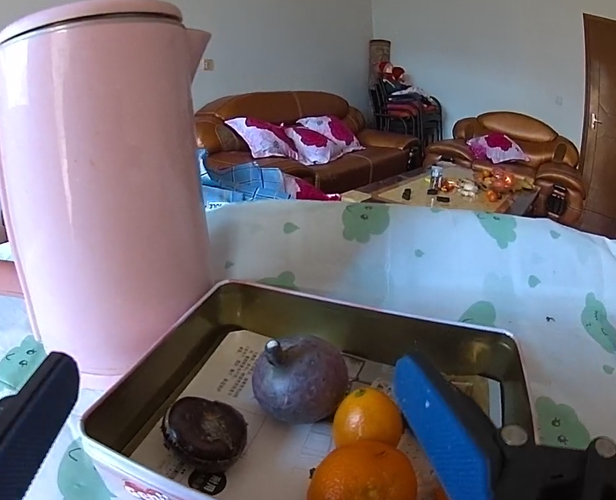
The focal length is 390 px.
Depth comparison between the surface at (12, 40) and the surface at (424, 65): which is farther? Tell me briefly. The surface at (424, 65) is deeper.
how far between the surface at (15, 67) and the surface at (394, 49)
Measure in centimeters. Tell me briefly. Close to 476.5 cm.
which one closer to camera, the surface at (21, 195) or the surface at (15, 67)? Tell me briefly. The surface at (15, 67) is the nearer one.
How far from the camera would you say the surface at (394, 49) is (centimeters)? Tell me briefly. I'd estimate 410.9 cm.
